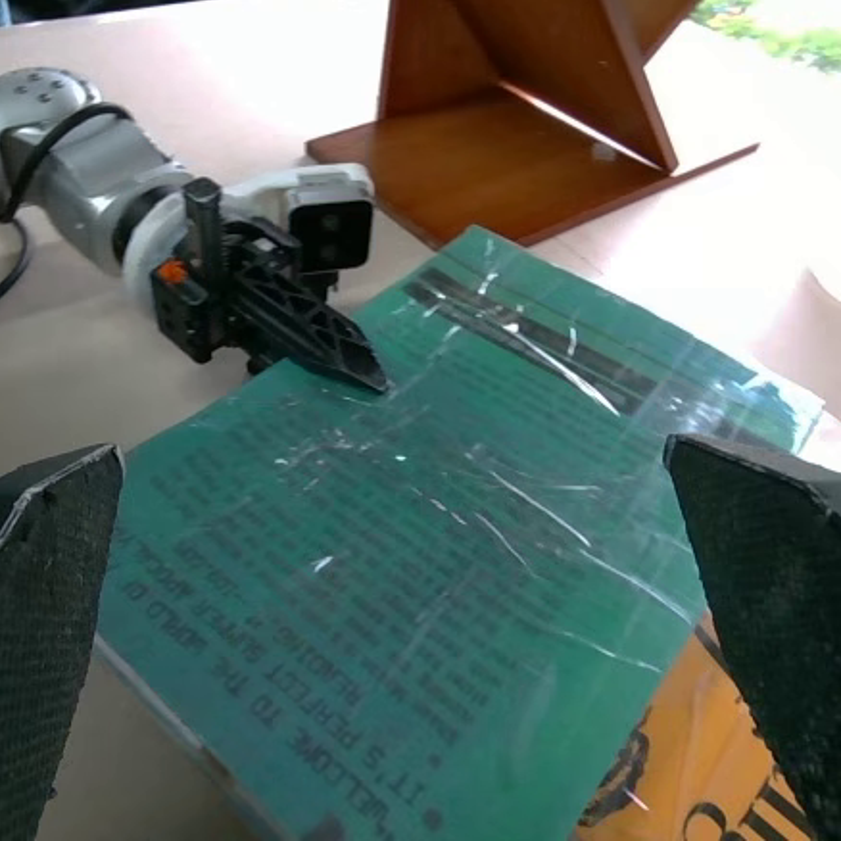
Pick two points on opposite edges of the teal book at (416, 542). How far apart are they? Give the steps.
Real size ≈ 15.6 cm
Edges: (199, 414), (657, 685)
Size in pixels = √((657 - 199)² + (685 - 414)²) = 532 px
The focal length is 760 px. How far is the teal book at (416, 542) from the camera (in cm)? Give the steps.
Distance from the camera = focal length × real size / size in pixels = 760 × 15.6 / 532 = 22.3 cm
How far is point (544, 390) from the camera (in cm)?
26.4
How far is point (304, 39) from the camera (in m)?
0.631
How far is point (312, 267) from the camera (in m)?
0.341
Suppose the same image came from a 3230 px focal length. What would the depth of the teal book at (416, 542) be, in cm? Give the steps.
Distance from the camera = focal length × real size / size in pixels = 3230 × 15.6 / 532 = 94.7 cm
